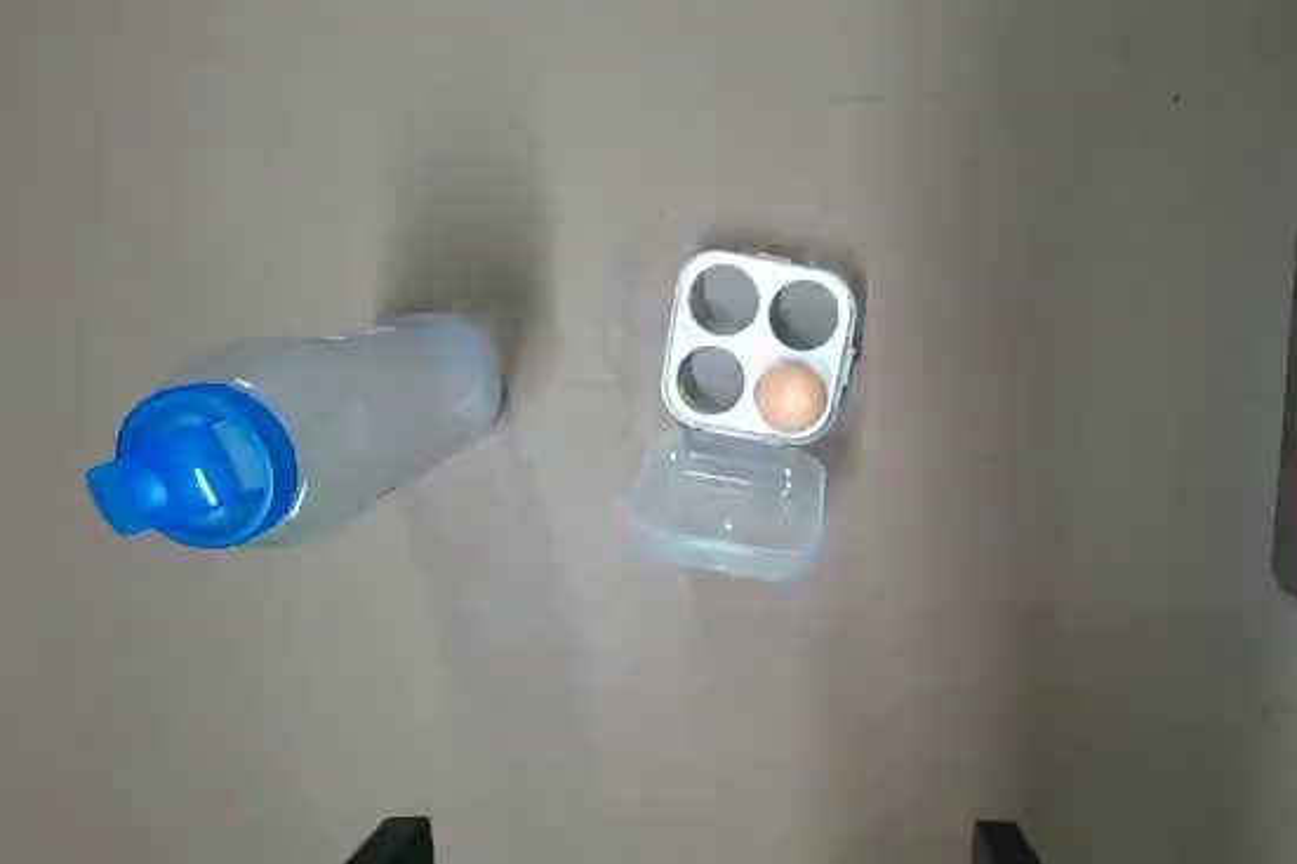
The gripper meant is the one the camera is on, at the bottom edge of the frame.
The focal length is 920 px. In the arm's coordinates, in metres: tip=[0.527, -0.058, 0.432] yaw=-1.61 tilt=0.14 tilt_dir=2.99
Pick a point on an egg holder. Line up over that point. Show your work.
Egg holder: pixel (730, 490)
Where the gripper would land: (765, 442)
Gap right in the picture: about -0.019 m
Gap up in the picture: about -0.023 m
Picture right, in the arm's axes = (cos(yaw), sin(yaw)) = (cos(-1.61), sin(-1.61)) = (-0.039, -0.999)
Picture up, in the arm's axes = (-sin(yaw), cos(yaw)) = (0.999, -0.039)
Move = gap right * picture right + gap up * picture up = -0.019 * (-0.039, -0.999) + (-0.023) * (0.999, -0.039) = (-0.022, 0.020) m
Target = tip + move = (0.527, -0.058) + (-0.022, 0.020) = (0.505, -0.038) m
Length of the move = sqrt((-0.022)^2 + 0.020^2) = 0.030 m
Lined up already (within 0.02 m)? 0.030 >= 0.02, so no
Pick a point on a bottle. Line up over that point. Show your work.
Bottle: pixel (274, 436)
Where the gripper would land: (765, 442)
Gap right in the picture: about -0.183 m
Gap up in the picture: about 0.037 m
Picture right, in the arm's axes = (cos(yaw), sin(yaw)) = (cos(-1.61), sin(-1.61)) = (-0.039, -0.999)
Picture up, in the arm's axes = (-sin(yaw), cos(yaw)) = (0.999, -0.039)
Move = gap right * picture right + gap up * picture up = -0.183 * (-0.039, -0.999) + 0.037 * (0.999, -0.039) = (0.044, 0.181) m
Target = tip + move = (0.527, -0.058) + (0.044, 0.181) = (0.571, 0.123) m
Length of the move = sqrt(0.044^2 + 0.181^2) = 0.186 m
Lined up already (within 0.02 m)? 0.186 >= 0.02, so no
